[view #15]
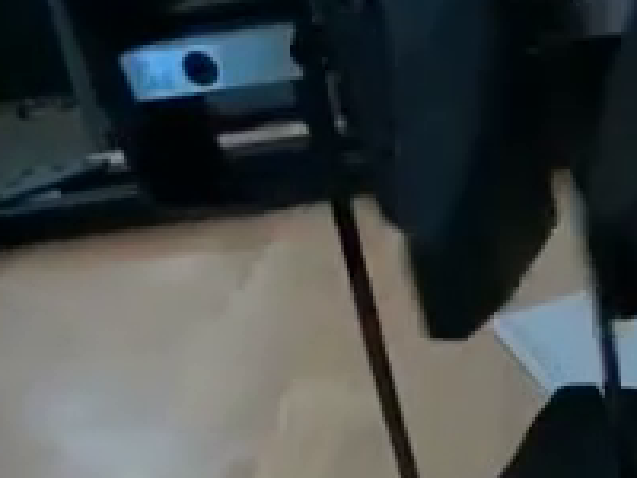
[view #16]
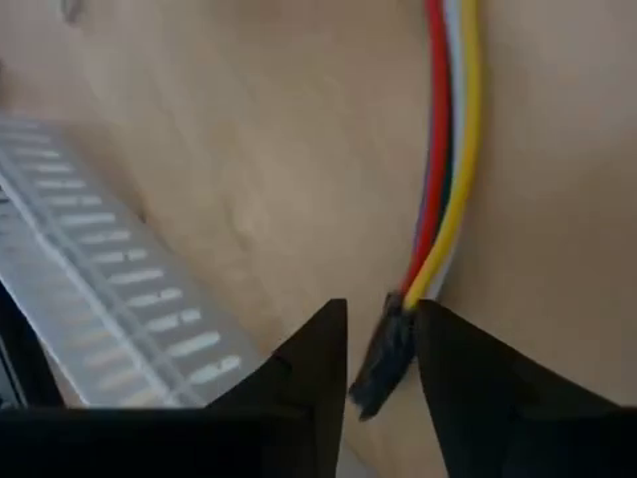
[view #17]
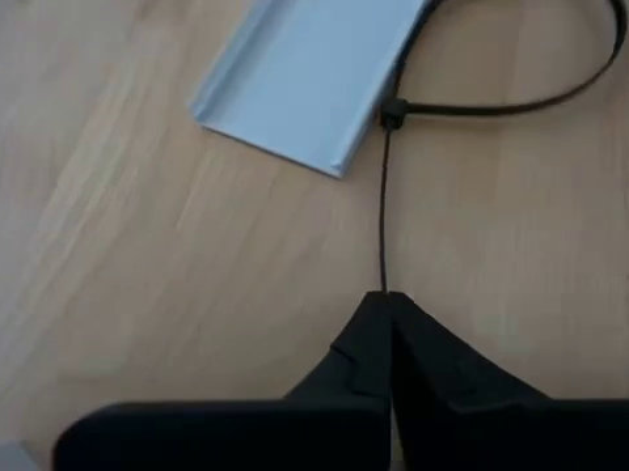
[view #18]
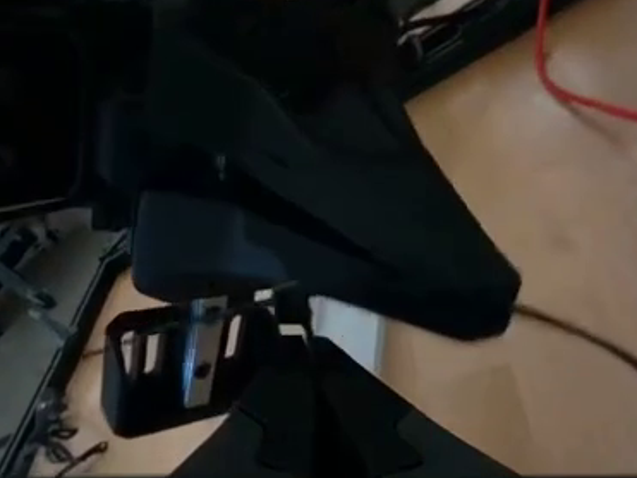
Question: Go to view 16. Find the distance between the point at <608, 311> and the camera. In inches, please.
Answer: Approx. 4.4 inches

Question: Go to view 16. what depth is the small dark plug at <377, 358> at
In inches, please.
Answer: Approx. 5.5 inches

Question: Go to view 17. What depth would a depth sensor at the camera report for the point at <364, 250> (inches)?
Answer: Approx. 4.5 inches

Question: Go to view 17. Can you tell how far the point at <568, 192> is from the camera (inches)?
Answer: Approx. 4.3 inches

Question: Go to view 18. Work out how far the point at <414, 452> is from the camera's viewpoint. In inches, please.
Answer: Approx. 2.5 inches

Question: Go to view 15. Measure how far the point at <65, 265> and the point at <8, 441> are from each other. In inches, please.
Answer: Approx. 7.1 inches

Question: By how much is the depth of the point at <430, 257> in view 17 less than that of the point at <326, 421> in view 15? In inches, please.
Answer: 9.6 inches

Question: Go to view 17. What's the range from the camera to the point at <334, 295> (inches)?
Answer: Approx. 4.4 inches

